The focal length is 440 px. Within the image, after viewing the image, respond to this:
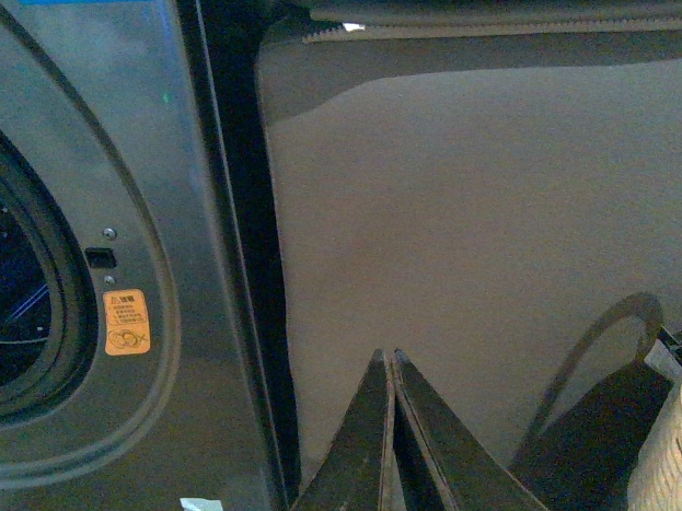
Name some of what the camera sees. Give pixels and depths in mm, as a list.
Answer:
- floor (463, 234): 296 mm
- woven basket (666, 443): 256 mm

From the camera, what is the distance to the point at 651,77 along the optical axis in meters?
0.240

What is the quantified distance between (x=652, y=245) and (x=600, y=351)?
96 millimetres

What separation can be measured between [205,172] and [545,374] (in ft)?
1.002

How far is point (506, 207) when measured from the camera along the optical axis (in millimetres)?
283

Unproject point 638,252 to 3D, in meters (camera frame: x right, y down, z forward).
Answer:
(0.203, -0.002, 0.294)

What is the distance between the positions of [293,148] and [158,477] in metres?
0.360

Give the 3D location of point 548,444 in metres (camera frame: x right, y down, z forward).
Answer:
(0.192, 0.175, 0.397)

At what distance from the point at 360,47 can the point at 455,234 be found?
0.133m

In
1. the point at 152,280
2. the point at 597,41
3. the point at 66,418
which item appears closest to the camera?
the point at 597,41

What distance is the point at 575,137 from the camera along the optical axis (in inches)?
10.18

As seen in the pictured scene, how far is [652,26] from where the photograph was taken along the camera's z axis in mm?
230

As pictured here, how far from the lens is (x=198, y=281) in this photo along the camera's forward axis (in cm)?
31.0

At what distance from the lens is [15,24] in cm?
22.7

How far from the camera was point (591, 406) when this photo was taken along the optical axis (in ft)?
1.211

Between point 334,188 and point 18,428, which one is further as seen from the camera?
point 18,428

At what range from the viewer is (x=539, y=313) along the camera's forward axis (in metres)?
0.325
